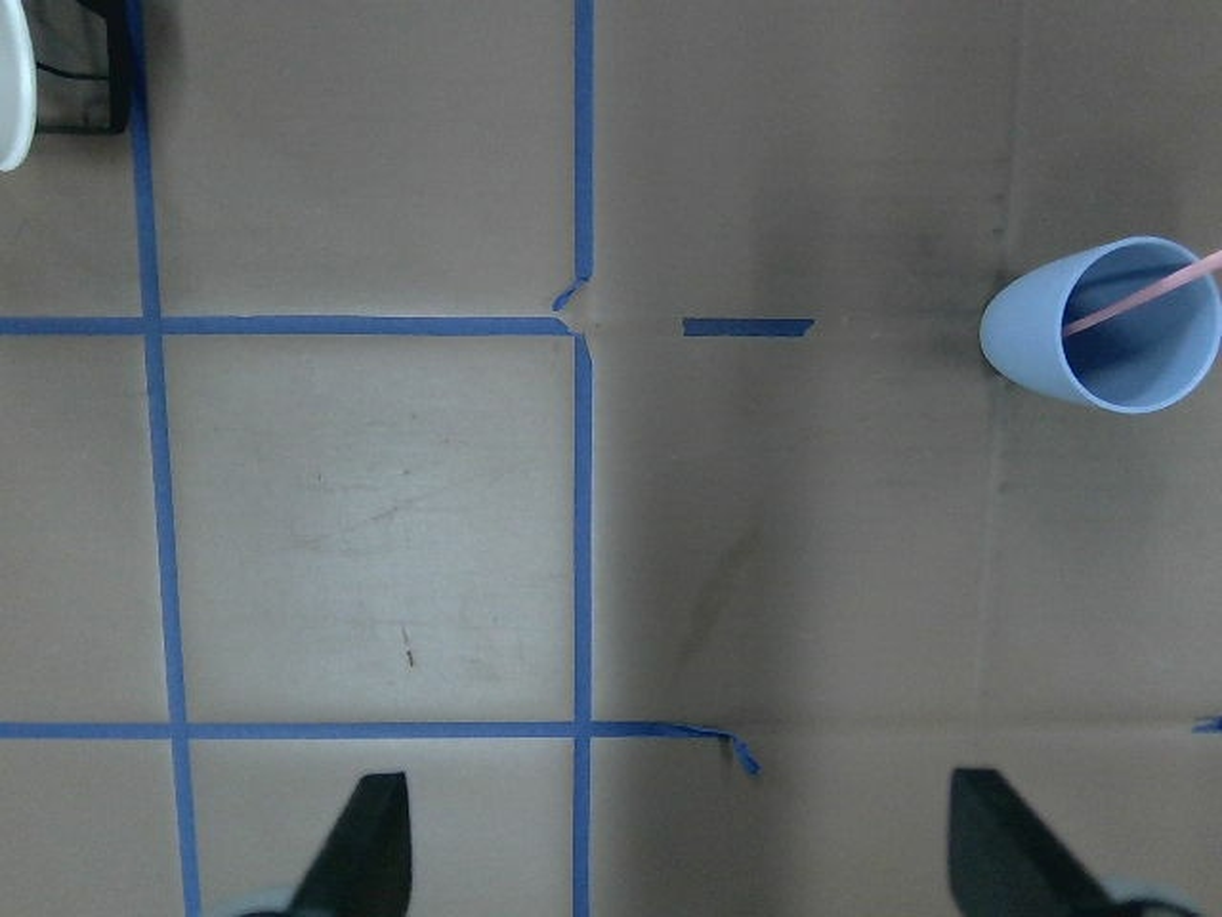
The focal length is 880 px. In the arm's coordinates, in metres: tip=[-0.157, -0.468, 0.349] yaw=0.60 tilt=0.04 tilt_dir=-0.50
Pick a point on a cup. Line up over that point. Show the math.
Cup: at (1142, 358)
Where the gripper would land: (626, 475)
Error right in the image ≈ 0.258 m
Error up in the image ≈ 0.067 m
Image right, in the arm's axes = (cos(yaw), sin(yaw)) = (cos(0.60), sin(0.60)) = (0.825, 0.565)
Image up, in the arm's axes = (-sin(yaw), cos(yaw)) = (-0.565, 0.825)
Move = error right × image right + error up × image up = 0.258 × (0.825, 0.565) + 0.067 × (-0.565, 0.825) = (0.175, 0.201) m
Goal = tip + move = (-0.157, -0.468) + (0.175, 0.201) = (0.018, -0.267) m
Distance to move = √(0.175² + 0.201²) = 0.267 m
Lined up already (within 0.02 m)? 0.267 ≥ 0.02, so no
